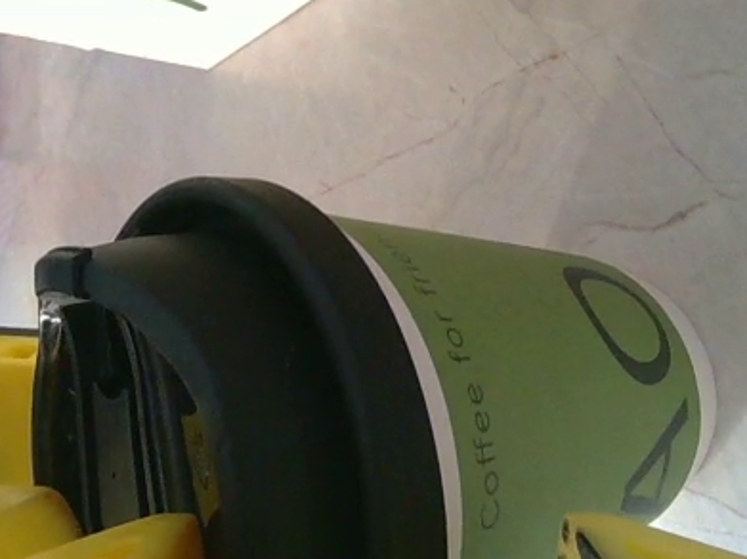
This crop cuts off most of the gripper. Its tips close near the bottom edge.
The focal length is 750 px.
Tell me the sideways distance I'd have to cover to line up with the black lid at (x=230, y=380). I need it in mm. left 16
